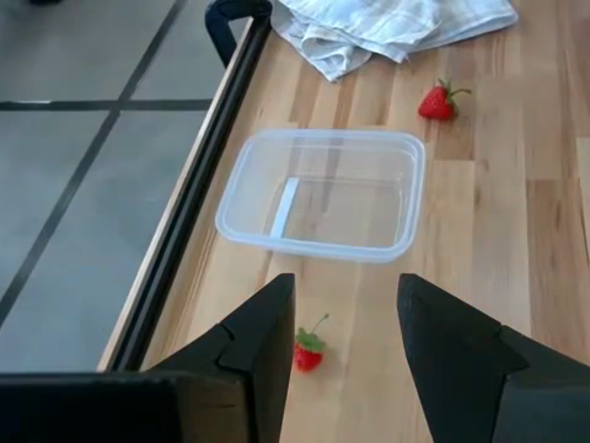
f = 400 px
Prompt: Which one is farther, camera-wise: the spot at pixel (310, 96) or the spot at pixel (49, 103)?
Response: the spot at pixel (49, 103)

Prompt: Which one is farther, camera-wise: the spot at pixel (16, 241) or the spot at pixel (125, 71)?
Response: the spot at pixel (125, 71)

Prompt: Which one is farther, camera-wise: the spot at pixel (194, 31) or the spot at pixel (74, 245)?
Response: the spot at pixel (194, 31)

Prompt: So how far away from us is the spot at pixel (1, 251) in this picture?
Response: 1.77 m

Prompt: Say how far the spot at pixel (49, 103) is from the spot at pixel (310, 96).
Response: 2.31 m

